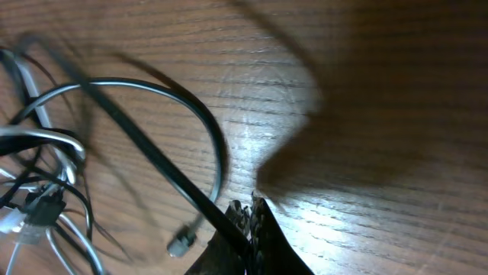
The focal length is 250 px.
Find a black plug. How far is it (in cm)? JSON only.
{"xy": [178, 247], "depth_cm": 14.0}
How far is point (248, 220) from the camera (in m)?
0.092
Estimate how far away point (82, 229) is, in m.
0.180
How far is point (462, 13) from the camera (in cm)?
6.1
